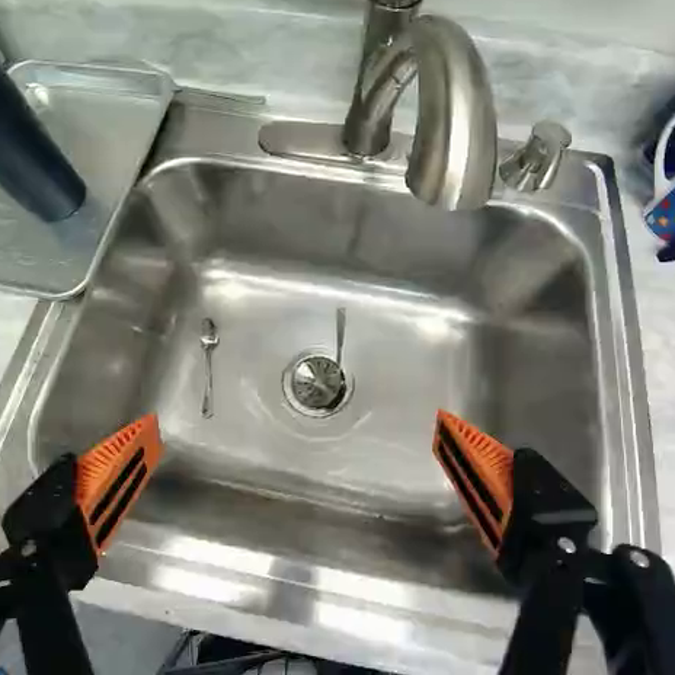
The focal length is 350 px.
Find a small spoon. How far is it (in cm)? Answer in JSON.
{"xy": [210, 368], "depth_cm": 54.7}
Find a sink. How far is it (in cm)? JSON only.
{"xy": [483, 351], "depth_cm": 52.5}
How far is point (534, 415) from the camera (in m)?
0.41
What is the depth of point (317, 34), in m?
0.39
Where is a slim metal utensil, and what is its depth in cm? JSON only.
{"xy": [339, 333], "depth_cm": 56.2}
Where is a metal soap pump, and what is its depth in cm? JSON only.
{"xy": [537, 156], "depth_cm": 37.4}
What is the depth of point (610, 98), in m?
0.39
